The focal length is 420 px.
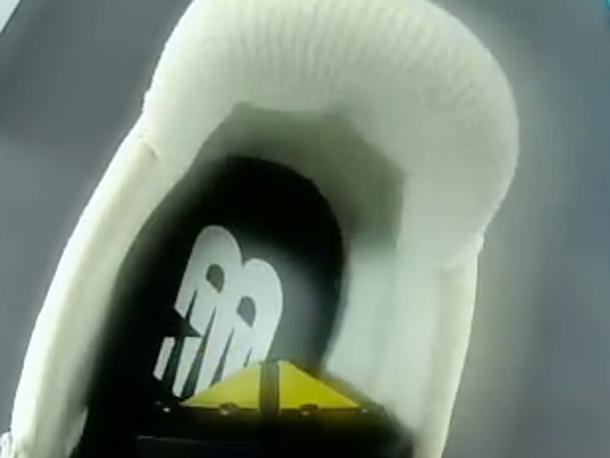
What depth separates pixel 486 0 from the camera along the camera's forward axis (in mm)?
182

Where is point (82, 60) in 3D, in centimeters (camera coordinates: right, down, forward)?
(-9.1, -6.9, 14.5)

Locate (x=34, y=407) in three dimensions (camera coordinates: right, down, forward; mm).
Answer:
(-52, 36, 64)

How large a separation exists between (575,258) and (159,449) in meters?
0.19

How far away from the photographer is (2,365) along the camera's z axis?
0.13 meters

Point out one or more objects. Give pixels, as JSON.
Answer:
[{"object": "black insole", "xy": [230, 298]}]

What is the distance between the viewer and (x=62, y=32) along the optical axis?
14.4 cm

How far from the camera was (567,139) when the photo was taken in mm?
180

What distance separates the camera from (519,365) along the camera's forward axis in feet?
0.53

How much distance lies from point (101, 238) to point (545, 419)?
20.2 cm

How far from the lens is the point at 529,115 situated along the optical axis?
6.95 inches

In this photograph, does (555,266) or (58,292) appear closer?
(58,292)

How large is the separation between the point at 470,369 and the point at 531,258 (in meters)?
0.06

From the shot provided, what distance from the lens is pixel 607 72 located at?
0.634 ft

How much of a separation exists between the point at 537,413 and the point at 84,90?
0.25 meters

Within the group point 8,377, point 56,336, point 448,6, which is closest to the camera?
point 56,336

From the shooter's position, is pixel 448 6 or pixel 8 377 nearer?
pixel 8 377

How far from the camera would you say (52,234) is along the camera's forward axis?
5.38 inches
